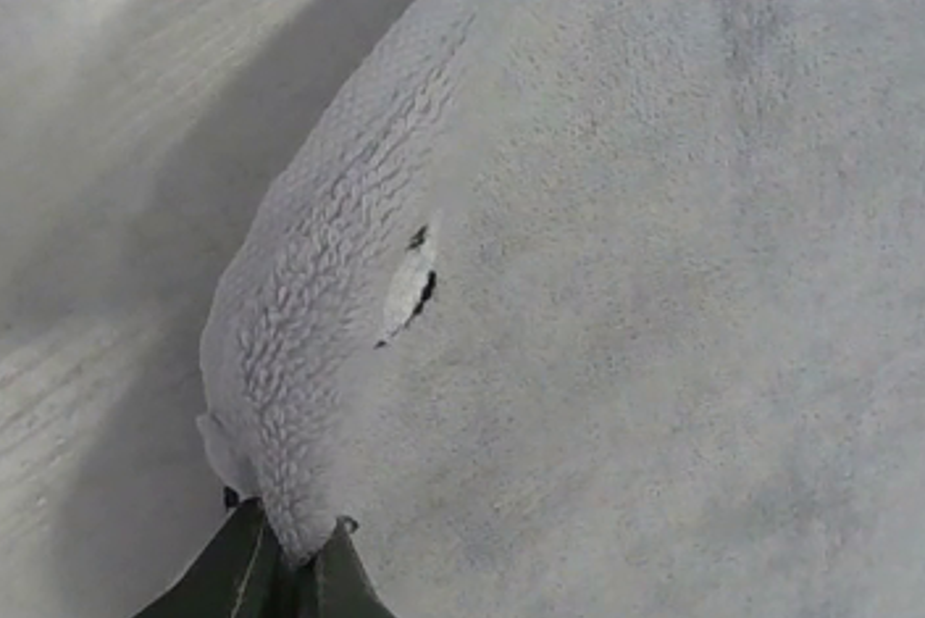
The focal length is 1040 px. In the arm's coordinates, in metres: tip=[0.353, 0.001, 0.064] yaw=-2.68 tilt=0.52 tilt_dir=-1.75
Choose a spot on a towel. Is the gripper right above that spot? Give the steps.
Towel: pixel (702, 298)
Going straight down, the gripper lands at: (214, 387)
Offset right in the picture: about 0.107 m
Offset up in the picture: about 0.005 m
Picture right, in the arm's axes = (cos(yaw), sin(yaw)) = (cos(-2.68), sin(-2.68)) = (-0.895, -0.445)
Picture up, in the arm's axes = (-sin(yaw), cos(yaw)) = (0.445, -0.895)
Move = offset right * picture right + offset up * picture up = 0.107 * (-0.895, -0.445) + 0.005 * (0.445, -0.895) = (-0.094, -0.052) m
Target = tip + move = (0.353, 0.001) + (-0.094, -0.052) = (0.259, -0.051) m
Length of the move = sqrt((-0.094)^2 + (-0.052)^2) = 0.107 m
Lined up (within 0.02 m)? 0.107 >= 0.02, so no
